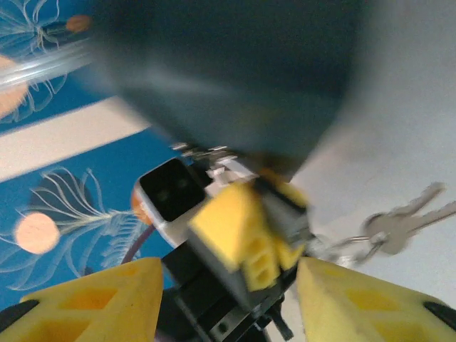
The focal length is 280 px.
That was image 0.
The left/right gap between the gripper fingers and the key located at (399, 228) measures 131 mm to the right.
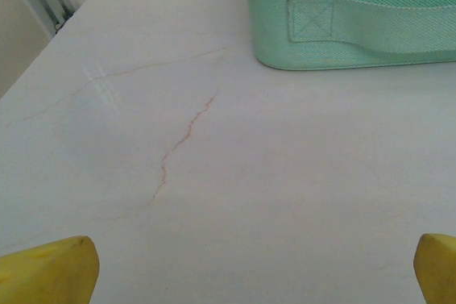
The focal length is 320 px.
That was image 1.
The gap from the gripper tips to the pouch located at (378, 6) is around 181 mm.
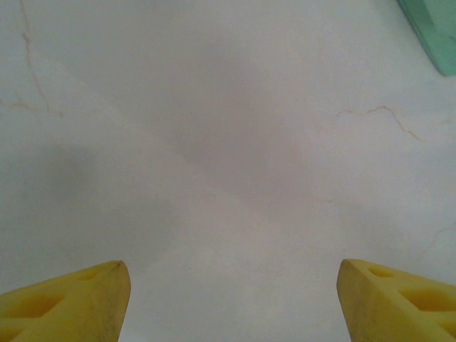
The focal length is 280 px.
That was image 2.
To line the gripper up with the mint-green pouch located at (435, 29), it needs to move 181 mm to the right.
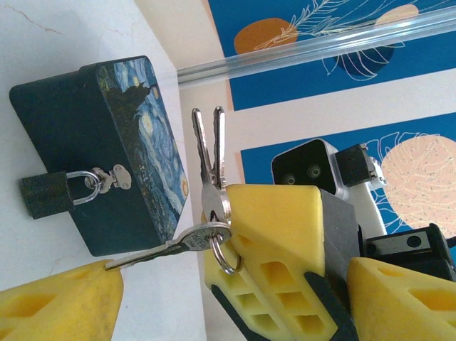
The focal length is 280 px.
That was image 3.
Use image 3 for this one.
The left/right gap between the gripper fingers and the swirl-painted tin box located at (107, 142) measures 97 mm to the left.
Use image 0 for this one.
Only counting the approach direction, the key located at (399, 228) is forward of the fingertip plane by 105 mm.
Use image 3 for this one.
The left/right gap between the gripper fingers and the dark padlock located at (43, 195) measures 138 mm to the left.
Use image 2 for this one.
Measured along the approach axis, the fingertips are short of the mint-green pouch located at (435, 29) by 210 mm.
